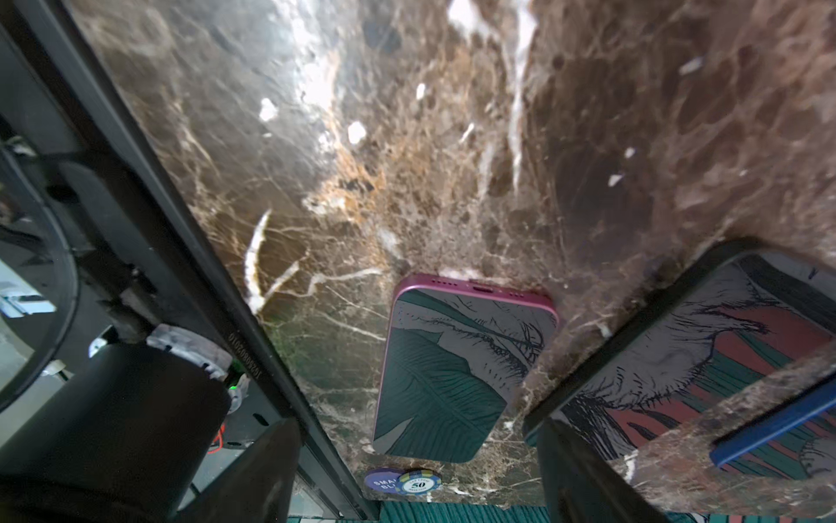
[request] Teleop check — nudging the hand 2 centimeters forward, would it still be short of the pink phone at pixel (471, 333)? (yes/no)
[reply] Yes.
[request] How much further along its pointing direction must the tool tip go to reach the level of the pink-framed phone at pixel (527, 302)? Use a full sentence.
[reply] Looking down the gripper's axis, the fingertips are behind the pink-framed phone at pixel (527, 302) by 4.0 centimeters.
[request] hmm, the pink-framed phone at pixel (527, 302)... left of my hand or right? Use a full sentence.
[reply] Relative to my fingers, the pink-framed phone at pixel (527, 302) is on my right.
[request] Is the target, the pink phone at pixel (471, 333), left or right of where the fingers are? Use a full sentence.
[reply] With respect to the fingers, the pink phone at pixel (471, 333) is located on the right.
